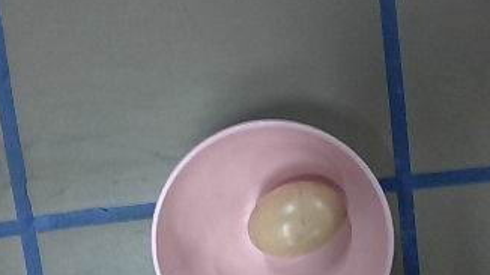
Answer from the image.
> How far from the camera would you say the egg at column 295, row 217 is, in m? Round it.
0.41 metres
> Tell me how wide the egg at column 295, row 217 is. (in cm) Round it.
6 centimetres
